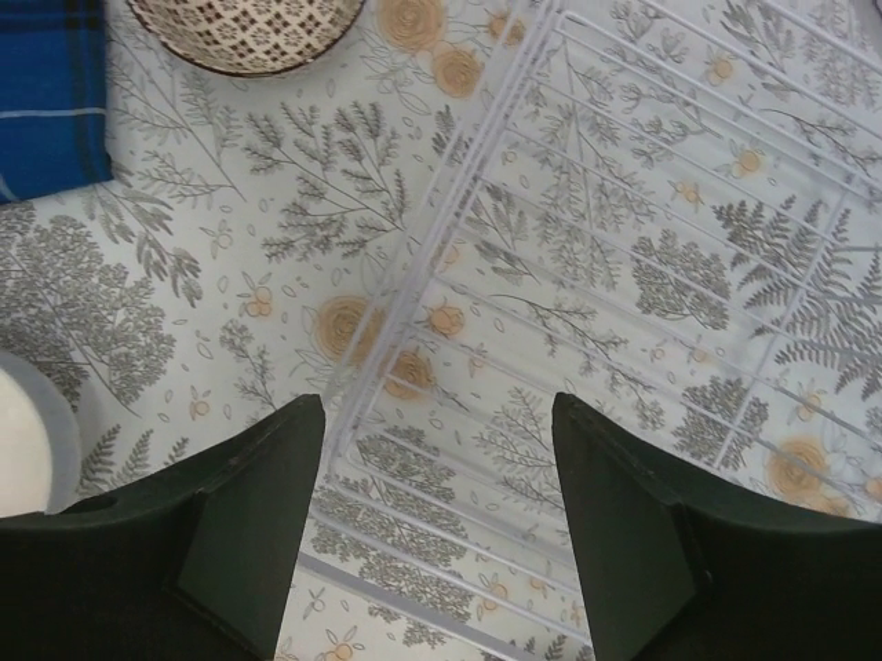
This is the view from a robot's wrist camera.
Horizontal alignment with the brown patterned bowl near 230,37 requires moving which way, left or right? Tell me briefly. Left for the brown patterned bowl.
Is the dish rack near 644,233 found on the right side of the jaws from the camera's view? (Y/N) Y
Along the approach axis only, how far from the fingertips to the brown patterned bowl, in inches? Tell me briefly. It's 8.9 inches.
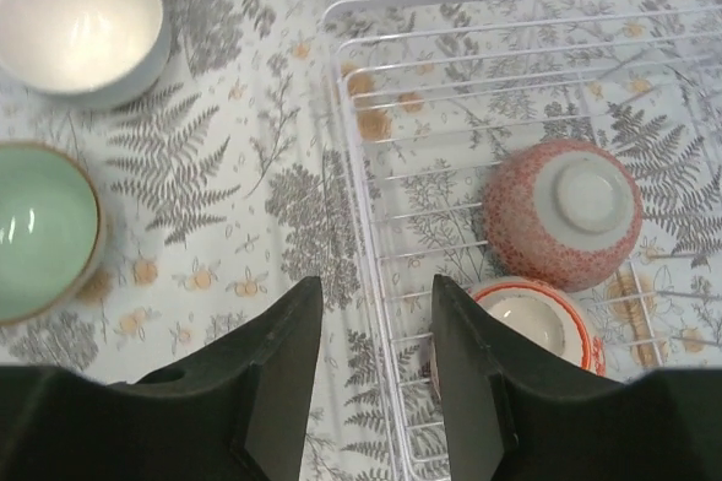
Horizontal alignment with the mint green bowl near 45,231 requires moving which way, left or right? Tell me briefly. Left for the mint green bowl near 45,231.
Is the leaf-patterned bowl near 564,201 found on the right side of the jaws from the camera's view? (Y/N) Y
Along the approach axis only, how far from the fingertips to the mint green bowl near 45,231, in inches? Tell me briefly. It's 5.7 inches.
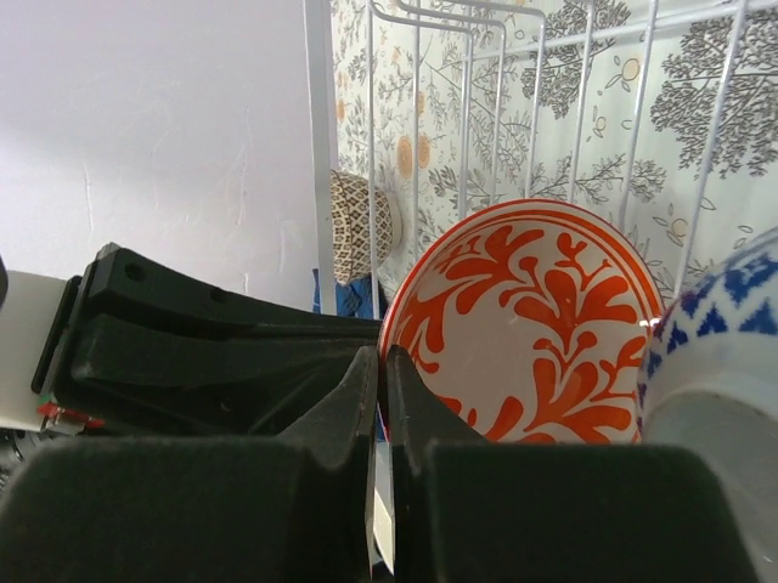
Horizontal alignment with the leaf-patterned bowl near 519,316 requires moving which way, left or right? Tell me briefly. Right for the leaf-patterned bowl near 519,316.
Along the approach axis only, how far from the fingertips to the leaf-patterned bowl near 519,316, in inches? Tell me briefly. It's 1.6 inches.
